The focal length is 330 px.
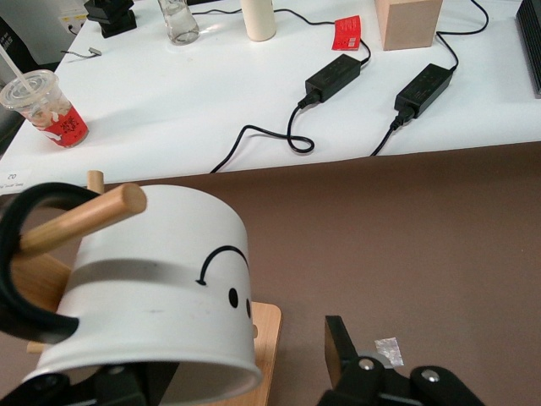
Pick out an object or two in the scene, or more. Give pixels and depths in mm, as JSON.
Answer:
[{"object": "drink cup", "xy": [46, 106], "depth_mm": 564}]

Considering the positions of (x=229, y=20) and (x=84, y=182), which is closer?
(x=84, y=182)

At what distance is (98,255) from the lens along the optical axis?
13.5 centimetres

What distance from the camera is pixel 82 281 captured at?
13.2cm

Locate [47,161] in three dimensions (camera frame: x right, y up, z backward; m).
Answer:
(-0.432, 0.088, -0.623)

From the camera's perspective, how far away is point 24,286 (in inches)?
5.25

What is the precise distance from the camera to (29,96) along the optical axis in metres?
0.54

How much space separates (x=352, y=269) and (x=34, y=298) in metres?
0.35

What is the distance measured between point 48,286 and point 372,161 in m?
0.46

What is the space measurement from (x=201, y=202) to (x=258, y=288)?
0.941 ft

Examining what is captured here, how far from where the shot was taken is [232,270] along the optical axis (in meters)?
0.15

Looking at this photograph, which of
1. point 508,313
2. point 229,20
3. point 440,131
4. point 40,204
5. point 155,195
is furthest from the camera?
point 229,20

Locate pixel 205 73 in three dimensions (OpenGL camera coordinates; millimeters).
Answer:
(-146, 290, -708)

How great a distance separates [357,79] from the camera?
62.9cm

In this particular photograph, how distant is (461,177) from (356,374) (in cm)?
45.2

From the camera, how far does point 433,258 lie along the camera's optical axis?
1.353ft

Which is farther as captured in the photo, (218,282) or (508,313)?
(508,313)

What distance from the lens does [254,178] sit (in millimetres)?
526
